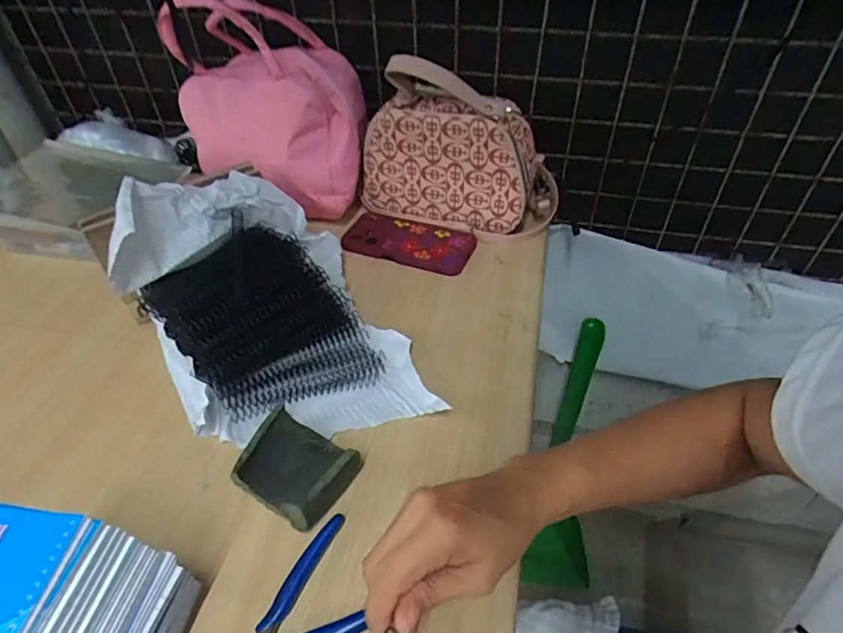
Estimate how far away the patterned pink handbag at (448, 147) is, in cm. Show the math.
Edge pixels: (364, 140), (558, 188)
True size ≈ 24.3 cm
Size in the image = √((558 − 364)² + (188 − 140)²) = 200 px
Focal length ≈ 520 px
Distance = focal length × true size / size in the image = 520 × 24.3 / 200 = 63.2 cm
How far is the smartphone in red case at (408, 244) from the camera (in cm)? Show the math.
Edge pixels: (346, 231), (469, 258)
True size ≈ 16.5 cm
Size in the image = √((469 − 346)² + (258 − 231)²) = 126 px
Distance = focal length × true size / size in the image = 520 × 16.5 / 126 = 68.1 cm
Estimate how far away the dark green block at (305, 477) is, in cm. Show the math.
Edge pixels: (252, 437), (338, 500)
True size ≈ 8.8 cm
Size in the image = √((338 − 252)² + (500 − 437)²) = 107 px
Distance = focal length × true size / size in the image = 520 × 8.8 / 107 = 42.8 cm
